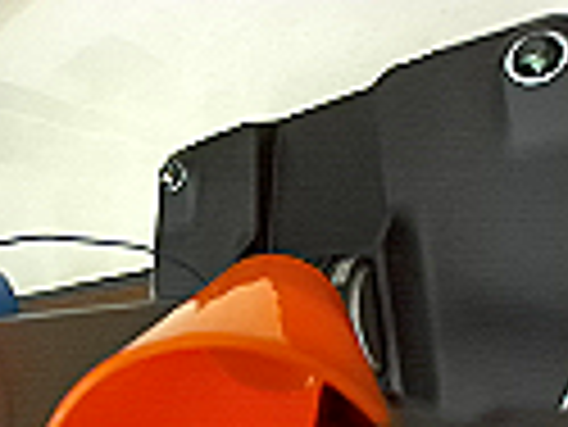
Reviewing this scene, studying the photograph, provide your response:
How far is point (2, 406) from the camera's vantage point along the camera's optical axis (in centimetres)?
17.5

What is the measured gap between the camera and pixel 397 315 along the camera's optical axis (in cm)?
42.1

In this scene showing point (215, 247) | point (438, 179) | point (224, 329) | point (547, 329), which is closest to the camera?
point (224, 329)

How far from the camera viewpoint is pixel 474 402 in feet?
1.241

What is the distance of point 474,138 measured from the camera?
0.431 meters

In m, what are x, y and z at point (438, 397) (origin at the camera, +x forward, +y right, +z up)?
(0.393, 0.150, -0.179)

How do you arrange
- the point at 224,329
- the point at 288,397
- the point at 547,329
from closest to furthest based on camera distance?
1. the point at 224,329
2. the point at 288,397
3. the point at 547,329

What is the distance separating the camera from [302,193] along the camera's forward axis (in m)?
0.602

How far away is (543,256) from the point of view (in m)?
0.374

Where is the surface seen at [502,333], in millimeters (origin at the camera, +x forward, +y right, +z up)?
(378, 204, -113)

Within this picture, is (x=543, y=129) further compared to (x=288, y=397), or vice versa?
(x=543, y=129)

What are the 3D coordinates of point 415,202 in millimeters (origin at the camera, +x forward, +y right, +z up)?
(448, 145, 13)

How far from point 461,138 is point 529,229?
0.388ft

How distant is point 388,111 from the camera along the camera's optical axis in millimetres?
493

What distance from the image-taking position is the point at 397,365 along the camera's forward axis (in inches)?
15.96

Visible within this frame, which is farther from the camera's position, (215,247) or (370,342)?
(215,247)

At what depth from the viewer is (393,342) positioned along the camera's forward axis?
40.7 centimetres

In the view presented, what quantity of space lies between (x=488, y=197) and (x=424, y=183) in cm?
6.6

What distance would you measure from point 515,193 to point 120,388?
1.313 feet

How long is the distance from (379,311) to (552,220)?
182mm

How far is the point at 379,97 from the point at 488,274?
24.5 cm

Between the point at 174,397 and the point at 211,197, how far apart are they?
0.539 meters

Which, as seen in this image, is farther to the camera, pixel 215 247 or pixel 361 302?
pixel 215 247
